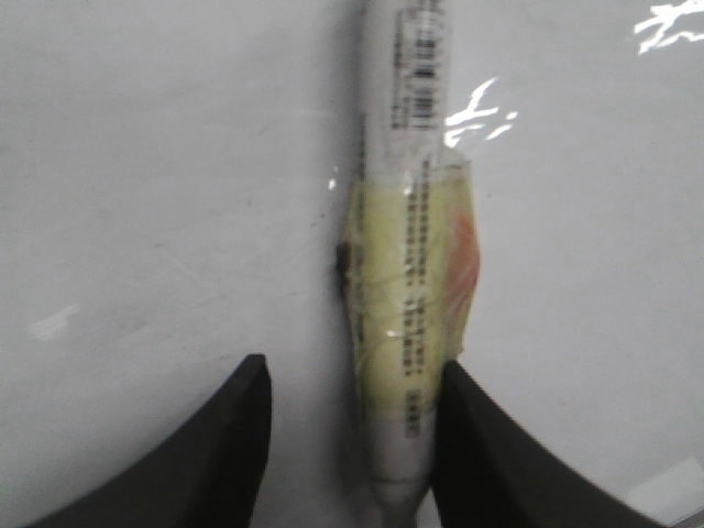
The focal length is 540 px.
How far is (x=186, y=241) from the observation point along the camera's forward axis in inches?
4.49

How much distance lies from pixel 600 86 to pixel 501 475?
0.087m

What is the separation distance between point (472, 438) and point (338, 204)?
5.5cm

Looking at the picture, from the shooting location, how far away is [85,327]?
11.5 cm

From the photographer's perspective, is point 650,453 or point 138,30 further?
point 650,453

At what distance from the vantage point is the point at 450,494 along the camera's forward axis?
0.097 m

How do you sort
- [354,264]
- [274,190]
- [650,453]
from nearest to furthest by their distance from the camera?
[354,264], [274,190], [650,453]

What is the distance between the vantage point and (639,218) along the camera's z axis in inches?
5.04

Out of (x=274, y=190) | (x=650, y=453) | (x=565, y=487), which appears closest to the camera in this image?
(x=565, y=487)

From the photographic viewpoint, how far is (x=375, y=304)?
0.305ft

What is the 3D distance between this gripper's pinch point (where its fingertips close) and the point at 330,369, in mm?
10

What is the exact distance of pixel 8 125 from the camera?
10.5 cm

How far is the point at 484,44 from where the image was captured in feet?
0.375

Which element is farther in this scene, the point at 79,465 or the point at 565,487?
the point at 79,465

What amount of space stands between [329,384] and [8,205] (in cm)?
7.6

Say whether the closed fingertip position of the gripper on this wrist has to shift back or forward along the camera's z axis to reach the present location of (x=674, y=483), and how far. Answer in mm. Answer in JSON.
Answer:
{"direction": "forward", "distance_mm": 29}

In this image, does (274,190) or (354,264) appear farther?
(274,190)

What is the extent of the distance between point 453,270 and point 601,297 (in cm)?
4.8

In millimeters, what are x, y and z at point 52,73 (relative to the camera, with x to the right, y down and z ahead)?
(-57, -32, 104)

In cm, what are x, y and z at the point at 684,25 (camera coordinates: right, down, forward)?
(7.3, -4.7, 12.0)

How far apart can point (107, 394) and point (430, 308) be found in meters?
0.074

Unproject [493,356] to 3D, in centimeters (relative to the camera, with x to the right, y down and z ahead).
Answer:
(3.4, 2.7, 13.0)

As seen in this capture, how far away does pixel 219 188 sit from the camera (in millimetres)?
113

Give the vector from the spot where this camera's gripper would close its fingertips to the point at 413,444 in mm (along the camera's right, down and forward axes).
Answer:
(11, 4, -18)

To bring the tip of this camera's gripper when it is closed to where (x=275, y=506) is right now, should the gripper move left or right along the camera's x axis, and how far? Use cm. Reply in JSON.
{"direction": "left", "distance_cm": 1.8}

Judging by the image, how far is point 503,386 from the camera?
0.132 metres

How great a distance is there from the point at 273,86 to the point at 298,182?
20mm
